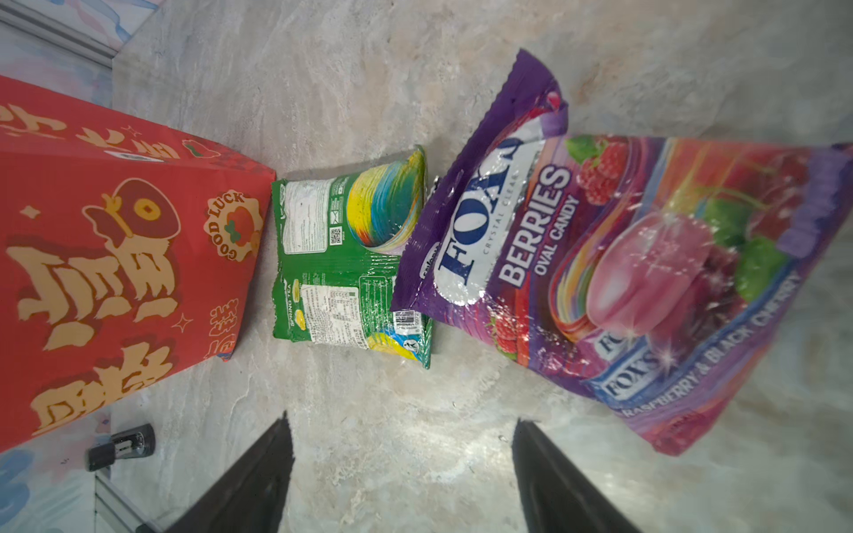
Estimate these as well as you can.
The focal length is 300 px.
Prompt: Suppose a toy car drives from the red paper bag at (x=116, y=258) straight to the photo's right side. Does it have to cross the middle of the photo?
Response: yes

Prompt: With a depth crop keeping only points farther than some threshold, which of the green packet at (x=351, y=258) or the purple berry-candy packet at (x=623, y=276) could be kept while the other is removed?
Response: the green packet

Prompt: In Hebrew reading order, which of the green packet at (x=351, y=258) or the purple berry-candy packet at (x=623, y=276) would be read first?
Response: the purple berry-candy packet

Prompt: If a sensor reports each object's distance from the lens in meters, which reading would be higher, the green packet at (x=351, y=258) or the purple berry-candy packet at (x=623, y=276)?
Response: the green packet

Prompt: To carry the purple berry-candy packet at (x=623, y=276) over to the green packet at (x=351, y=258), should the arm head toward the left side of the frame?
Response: yes

